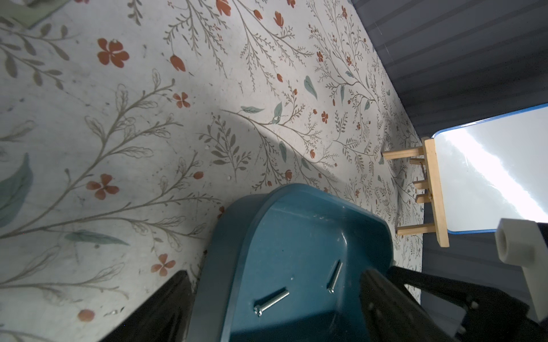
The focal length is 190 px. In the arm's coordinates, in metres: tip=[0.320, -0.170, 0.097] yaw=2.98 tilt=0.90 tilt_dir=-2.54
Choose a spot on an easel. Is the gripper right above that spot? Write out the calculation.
Easel: pixel (435, 189)
Spot straight below the gripper: (213, 250)
Offset right in the image ≈ 0.409 m
Offset up in the image ≈ 0.044 m
Image right, in the arm's axes = (cos(yaw), sin(yaw)) = (cos(2.98), sin(2.98)) = (-0.987, 0.161)
Image up, in the arm's axes = (-sin(yaw), cos(yaw)) = (-0.161, -0.987)
Move = offset right × image right + offset up × image up = 0.409 × (-0.987, 0.161) + 0.044 × (-0.161, -0.987) = (-0.411, 0.022) m
Target = tip + move = (0.320, -0.170) + (-0.411, 0.022) = (-0.091, -0.148) m
Length of the move = √((-0.411)² + 0.022²) = 0.412 m
Lined up (within 0.02 m)? 0.412 ≥ 0.02, so no
